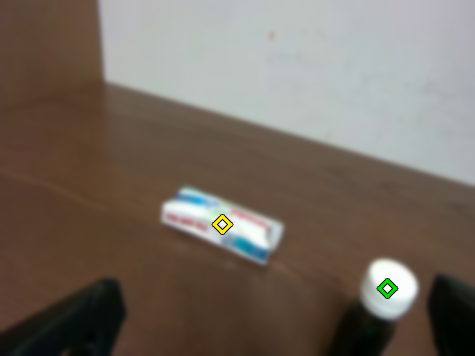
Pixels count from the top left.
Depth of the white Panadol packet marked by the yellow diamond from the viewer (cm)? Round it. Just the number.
32

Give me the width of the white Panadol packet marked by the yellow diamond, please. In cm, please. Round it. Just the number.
5

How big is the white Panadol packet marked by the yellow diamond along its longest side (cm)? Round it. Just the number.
12

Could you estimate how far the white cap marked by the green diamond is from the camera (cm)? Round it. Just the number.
18

